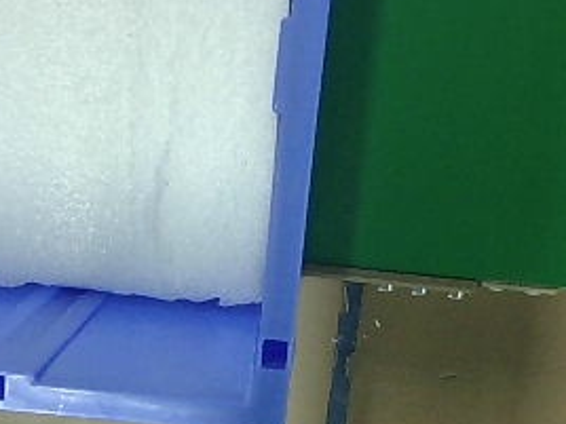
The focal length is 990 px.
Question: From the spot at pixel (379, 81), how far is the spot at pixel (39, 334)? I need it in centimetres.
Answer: Approximately 16.8 centimeters.

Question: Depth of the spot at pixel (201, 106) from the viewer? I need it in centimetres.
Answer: Approximately 42.7 centimeters.

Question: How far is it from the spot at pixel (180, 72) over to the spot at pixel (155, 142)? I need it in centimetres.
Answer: Approximately 3.2 centimeters.

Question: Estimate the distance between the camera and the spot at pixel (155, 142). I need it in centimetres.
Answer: Approximately 43.0 centimeters.

